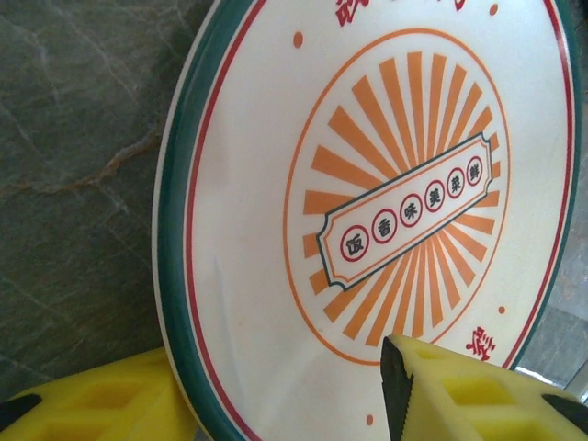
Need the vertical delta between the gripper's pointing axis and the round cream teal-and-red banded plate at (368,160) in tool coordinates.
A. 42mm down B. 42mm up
B. 42mm up
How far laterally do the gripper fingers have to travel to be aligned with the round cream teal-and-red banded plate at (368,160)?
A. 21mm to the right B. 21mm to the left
A. 21mm to the right
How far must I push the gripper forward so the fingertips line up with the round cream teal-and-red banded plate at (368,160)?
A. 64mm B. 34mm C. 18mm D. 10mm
B. 34mm
